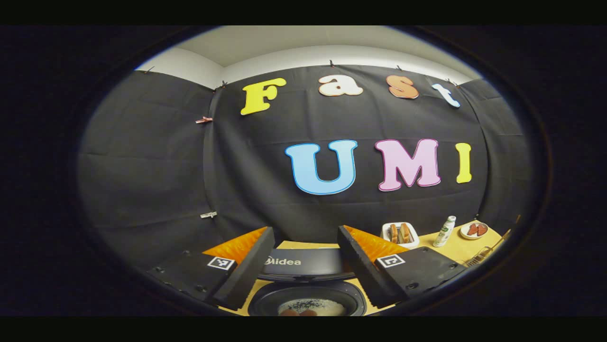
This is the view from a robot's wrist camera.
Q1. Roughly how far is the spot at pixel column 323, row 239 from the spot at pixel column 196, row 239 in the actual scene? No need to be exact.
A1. The segment joining the spot at pixel column 323, row 239 and the spot at pixel column 196, row 239 has a length of 724 millimetres.

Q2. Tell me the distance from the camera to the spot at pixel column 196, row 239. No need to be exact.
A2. The distance from the camera to the spot at pixel column 196, row 239 is 633 millimetres.

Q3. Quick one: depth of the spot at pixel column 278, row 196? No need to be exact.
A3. The image puts the spot at pixel column 278, row 196 at a depth of 710 millimetres.

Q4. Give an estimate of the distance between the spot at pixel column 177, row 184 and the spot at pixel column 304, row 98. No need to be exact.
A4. Going straight from the spot at pixel column 177, row 184 to the spot at pixel column 304, row 98 covers 839 millimetres.

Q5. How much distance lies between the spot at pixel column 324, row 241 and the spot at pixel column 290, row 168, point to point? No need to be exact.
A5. The spot at pixel column 290, row 168 lies at a distance from the spot at pixel column 324, row 241 of about 443 millimetres.

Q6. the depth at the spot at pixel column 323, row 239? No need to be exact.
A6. Measured from the camera, the spot at pixel column 323, row 239 is 683 millimetres away.

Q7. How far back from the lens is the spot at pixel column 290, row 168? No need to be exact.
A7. From the viewpoint of this photo, the spot at pixel column 290, row 168 is 708 millimetres away.

